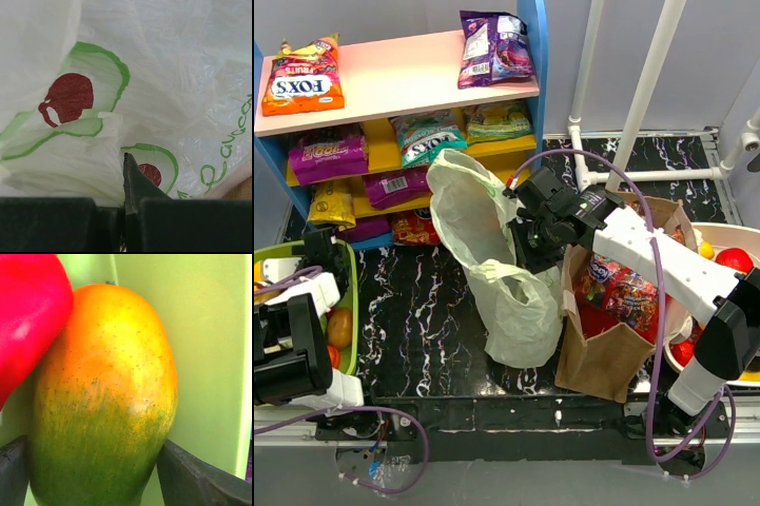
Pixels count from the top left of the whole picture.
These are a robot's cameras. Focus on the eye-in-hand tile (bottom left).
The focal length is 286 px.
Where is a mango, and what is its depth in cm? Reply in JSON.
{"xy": [103, 414], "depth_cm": 10.7}
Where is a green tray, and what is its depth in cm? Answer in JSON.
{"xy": [212, 348], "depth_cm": 11.8}
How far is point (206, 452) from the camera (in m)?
0.132
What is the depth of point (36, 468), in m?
0.122
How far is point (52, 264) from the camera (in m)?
0.092
